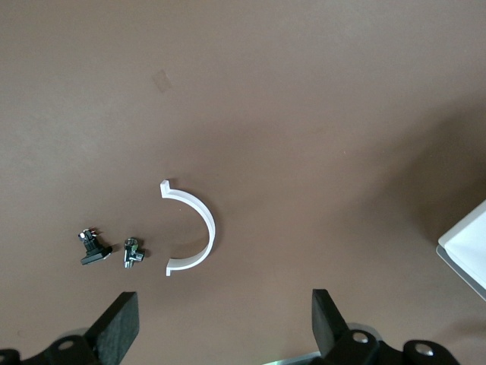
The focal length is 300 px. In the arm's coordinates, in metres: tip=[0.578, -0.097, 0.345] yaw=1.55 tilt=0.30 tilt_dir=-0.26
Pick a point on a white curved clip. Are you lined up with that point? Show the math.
White curved clip: pixel (212, 229)
Going straight down, the gripper lands at: (253, 145)
Offset right in the image ~ -0.076 m
Offset up in the image ~ -0.152 m
Image right, in the arm's axes = (cos(yaw), sin(yaw)) = (cos(1.55), sin(1.55)) = (0.021, 1.000)
Image up, in the arm's axes = (-sin(yaw), cos(yaw)) = (-1.000, 0.021)
Move = offset right * image right + offset up * image up = -0.076 * (0.021, 1.000) + (-0.152) * (-1.000, 0.021) = (0.150, -0.079) m
Goal = tip + move = (0.578, -0.097) + (0.150, -0.079) = (0.728, -0.176) m
Distance to move = sqrt(0.150**2 + (-0.079)**2) = 0.170 m
Lined up (within 0.02 m)? 0.170 >= 0.02, so no
